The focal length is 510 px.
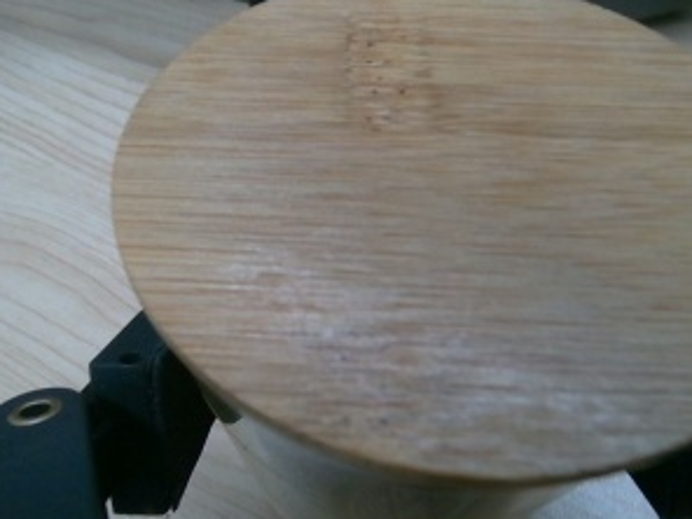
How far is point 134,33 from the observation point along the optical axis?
9.68 inches

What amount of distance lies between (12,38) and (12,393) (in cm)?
19.6

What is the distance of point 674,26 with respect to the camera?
22.4 cm

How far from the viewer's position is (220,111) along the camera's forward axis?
0.252 ft

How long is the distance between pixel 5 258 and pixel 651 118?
7.25 inches

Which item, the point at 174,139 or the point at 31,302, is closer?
the point at 174,139

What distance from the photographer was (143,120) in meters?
0.076

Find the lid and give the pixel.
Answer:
(466, 232)

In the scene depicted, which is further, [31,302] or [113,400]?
[31,302]

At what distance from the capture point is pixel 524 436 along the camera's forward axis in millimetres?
51

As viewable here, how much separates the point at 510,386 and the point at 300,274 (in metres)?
0.027

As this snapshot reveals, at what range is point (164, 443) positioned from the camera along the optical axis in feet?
0.258

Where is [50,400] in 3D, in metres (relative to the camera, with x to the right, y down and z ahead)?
(-0.042, 0.020, 0.072)

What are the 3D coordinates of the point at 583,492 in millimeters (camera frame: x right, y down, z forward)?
(55, 54, 115)

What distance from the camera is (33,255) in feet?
0.549

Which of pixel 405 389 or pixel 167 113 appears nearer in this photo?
pixel 405 389

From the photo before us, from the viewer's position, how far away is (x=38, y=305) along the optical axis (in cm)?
15.6

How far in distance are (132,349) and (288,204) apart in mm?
37
